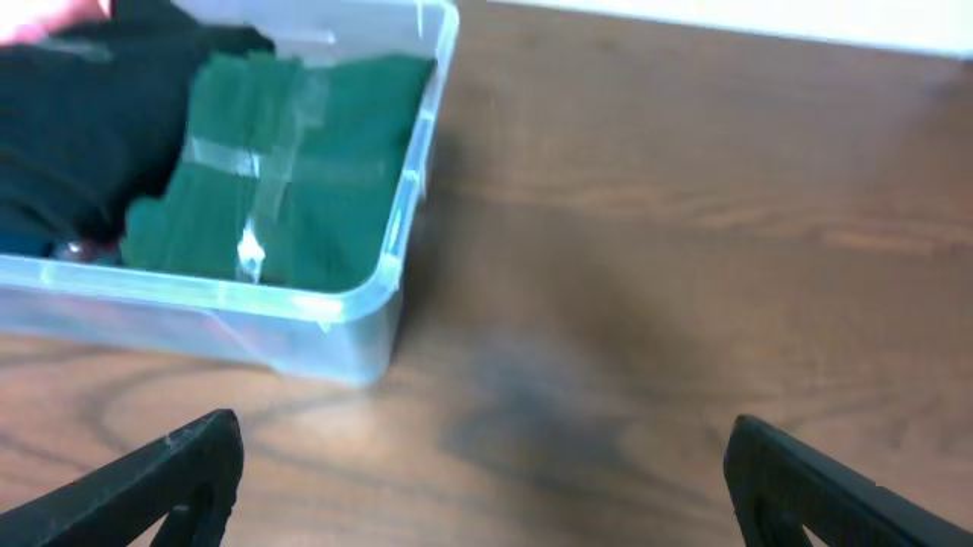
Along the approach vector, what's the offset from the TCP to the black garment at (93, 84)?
210 millimeters

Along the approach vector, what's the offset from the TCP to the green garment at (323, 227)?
176 millimeters

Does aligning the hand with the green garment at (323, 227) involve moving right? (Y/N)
N

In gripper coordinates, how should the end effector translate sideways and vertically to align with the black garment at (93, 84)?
left by 212 millimeters / up by 54 millimeters

